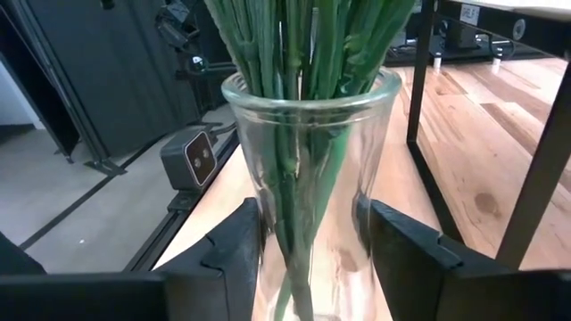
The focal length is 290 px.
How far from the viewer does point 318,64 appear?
0.240ft

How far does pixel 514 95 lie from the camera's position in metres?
0.406

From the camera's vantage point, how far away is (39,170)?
2.083m

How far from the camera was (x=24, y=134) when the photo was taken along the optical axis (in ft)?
9.174

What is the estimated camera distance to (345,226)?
0.092 meters

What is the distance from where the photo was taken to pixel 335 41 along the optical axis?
70 mm

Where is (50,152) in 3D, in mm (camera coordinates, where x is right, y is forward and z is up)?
(-1990, 2345, 59)

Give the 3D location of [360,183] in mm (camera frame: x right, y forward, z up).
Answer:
(21, 87, -7)

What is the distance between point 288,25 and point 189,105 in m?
2.628

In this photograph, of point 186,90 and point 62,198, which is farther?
point 186,90

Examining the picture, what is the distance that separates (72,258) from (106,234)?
0.163m

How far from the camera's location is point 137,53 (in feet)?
6.733

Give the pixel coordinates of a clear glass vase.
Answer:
[308, 179]

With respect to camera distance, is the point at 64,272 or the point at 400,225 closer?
the point at 400,225

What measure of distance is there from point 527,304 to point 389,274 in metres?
0.044

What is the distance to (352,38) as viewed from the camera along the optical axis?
7.1 cm

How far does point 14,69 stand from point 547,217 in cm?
277.9

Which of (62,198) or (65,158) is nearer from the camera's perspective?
(62,198)
